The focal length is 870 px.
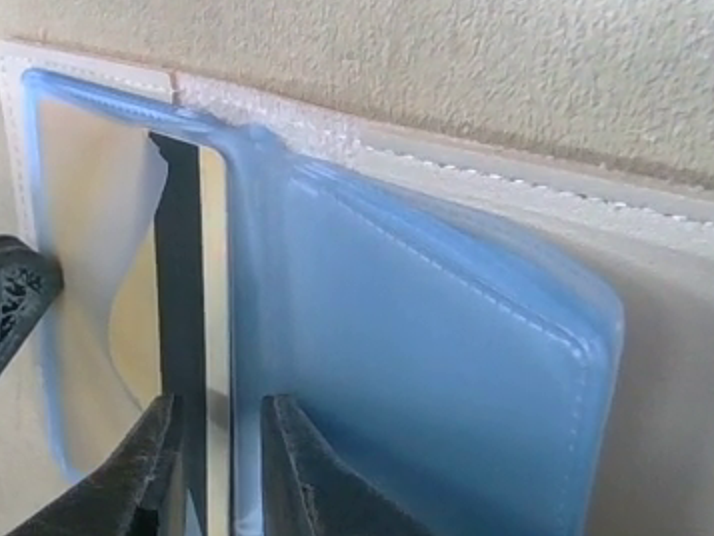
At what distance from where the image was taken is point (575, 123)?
10.4 cm

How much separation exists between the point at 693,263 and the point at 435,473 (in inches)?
1.94

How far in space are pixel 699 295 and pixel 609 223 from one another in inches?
0.49

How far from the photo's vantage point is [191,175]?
145 mm

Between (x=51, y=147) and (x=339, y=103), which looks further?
(x=51, y=147)

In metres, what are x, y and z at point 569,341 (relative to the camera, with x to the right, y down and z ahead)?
(0.025, 0.009, 0.109)

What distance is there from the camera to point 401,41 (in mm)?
115

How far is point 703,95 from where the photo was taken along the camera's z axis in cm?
9.5

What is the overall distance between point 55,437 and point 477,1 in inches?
6.53

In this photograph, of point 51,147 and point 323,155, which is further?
point 51,147

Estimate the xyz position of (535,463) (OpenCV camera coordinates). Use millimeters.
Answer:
(23, 26, 118)

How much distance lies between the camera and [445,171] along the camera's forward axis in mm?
117

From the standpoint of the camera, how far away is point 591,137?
103 millimetres

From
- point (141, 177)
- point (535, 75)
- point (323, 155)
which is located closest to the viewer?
point (535, 75)

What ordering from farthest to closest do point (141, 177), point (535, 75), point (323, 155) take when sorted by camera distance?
point (141, 177), point (323, 155), point (535, 75)

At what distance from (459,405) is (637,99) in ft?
0.15

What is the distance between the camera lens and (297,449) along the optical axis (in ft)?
0.38

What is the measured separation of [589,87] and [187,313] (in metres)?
0.08

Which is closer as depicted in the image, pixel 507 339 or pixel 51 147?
pixel 507 339

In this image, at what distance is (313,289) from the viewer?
0.14 meters

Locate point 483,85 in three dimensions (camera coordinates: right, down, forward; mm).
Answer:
(15, -22, 110)

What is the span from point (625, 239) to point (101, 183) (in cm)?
10.1

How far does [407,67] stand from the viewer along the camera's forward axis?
116 mm
